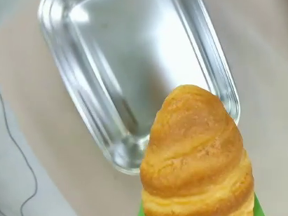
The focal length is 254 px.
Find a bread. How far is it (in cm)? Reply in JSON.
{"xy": [197, 187], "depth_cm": 10.1}
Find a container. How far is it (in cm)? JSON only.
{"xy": [133, 57], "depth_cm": 24.3}
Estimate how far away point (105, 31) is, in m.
0.229
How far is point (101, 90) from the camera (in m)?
0.243
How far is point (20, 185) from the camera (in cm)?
125.2
